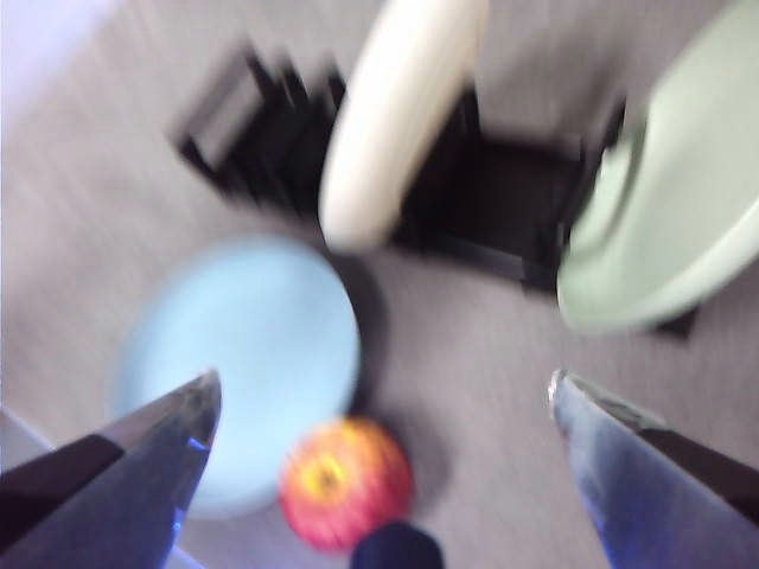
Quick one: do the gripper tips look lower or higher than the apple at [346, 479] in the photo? Higher
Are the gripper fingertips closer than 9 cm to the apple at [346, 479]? No
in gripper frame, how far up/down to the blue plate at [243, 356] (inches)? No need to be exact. Down by 5 in
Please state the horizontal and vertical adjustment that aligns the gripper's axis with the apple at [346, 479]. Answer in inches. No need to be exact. Left by 1 in; down by 5 in
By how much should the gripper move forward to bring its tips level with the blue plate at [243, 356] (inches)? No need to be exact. 10 in
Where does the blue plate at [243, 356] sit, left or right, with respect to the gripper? Left
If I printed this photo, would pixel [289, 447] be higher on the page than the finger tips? No
